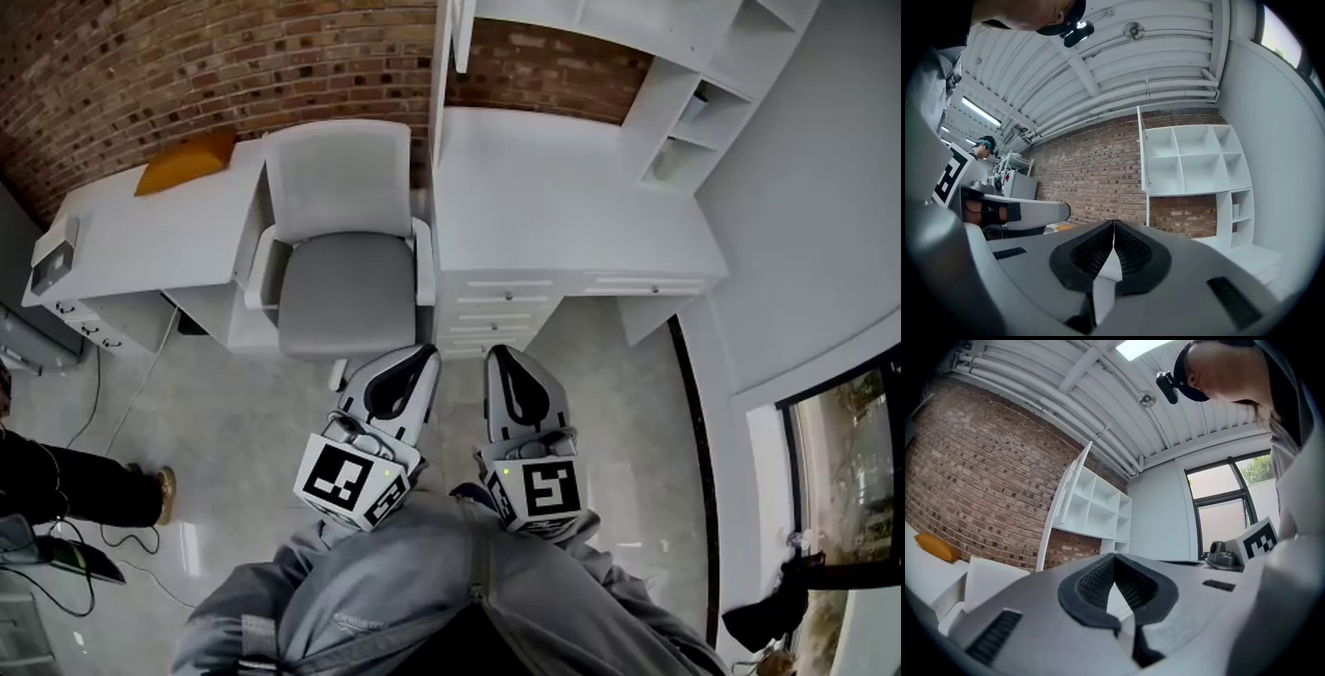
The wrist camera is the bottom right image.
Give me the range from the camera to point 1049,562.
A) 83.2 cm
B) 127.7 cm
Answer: A) 83.2 cm
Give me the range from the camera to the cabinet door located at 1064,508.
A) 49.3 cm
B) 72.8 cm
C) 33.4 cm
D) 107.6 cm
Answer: A) 49.3 cm
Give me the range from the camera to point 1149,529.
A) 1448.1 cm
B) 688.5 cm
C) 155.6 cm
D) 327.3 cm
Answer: C) 155.6 cm
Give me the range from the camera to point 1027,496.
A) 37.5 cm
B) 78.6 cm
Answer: B) 78.6 cm
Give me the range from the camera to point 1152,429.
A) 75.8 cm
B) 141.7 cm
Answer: B) 141.7 cm
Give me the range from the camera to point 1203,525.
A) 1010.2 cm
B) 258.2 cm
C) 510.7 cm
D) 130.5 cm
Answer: D) 130.5 cm
